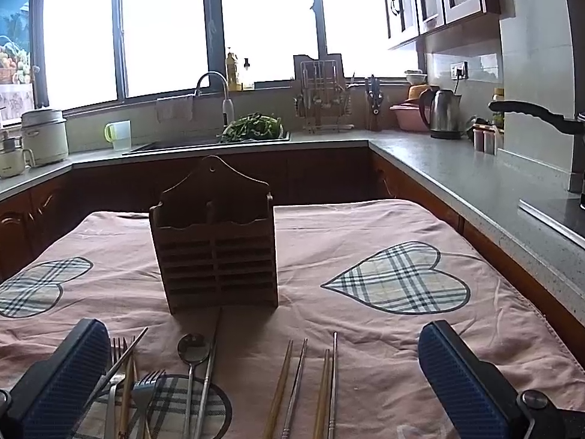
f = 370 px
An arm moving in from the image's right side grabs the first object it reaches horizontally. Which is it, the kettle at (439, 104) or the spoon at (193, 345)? The kettle.
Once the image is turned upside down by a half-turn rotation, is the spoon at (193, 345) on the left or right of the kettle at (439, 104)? Right.
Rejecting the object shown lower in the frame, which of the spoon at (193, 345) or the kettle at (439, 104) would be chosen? The kettle.
